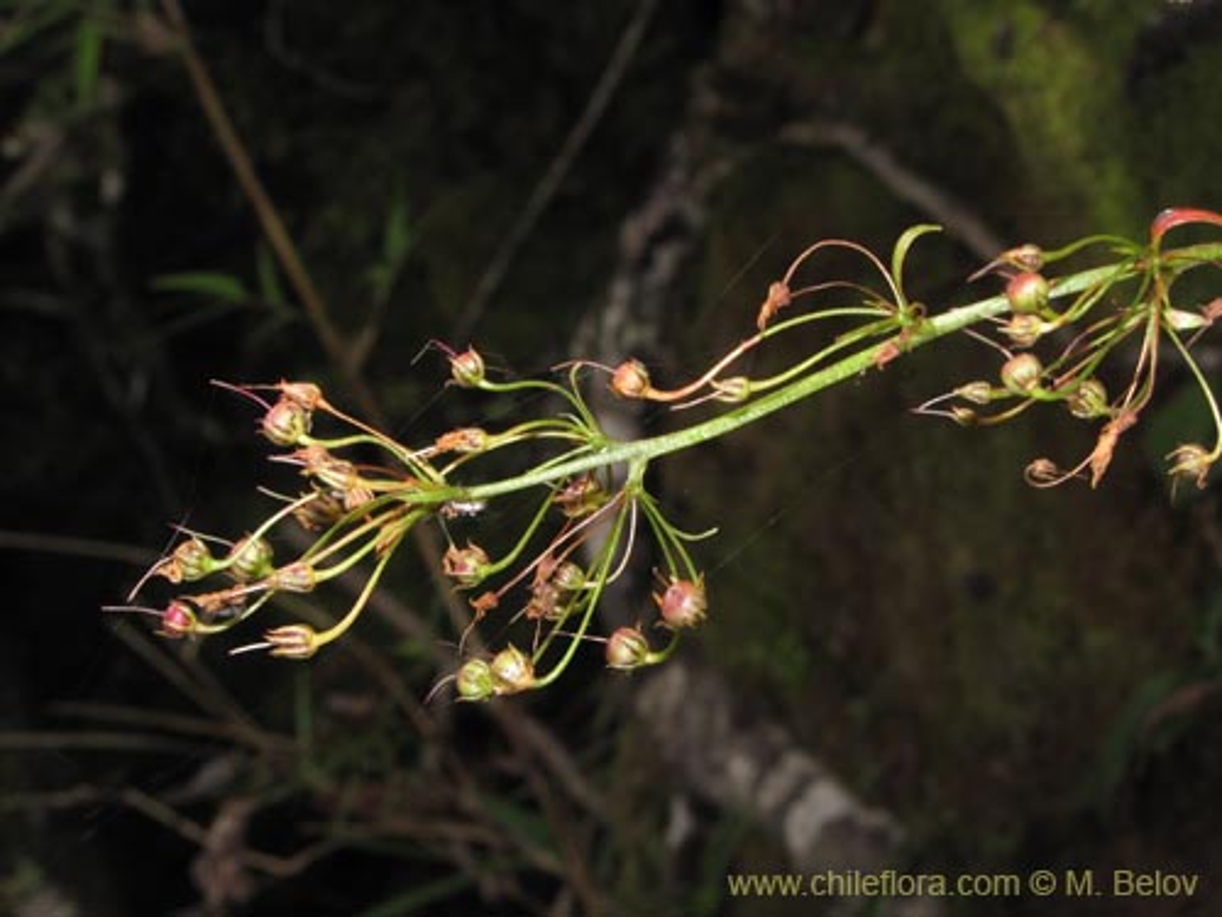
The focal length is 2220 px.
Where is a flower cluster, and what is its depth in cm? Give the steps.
Location: (441, 497)
Edge pixels: (182, 531), (685, 546)
Size in the image = sqrt((685 - 182)**2 + (546 - 531)**2) = 503 px
True size ~ 9.5 cm
Distance = focal length * true size / size in the image = 2220 * 9.5 / 503 = 41.9 cm
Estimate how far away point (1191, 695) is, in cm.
60.5
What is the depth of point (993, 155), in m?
0.609
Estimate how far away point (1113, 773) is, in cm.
61.6
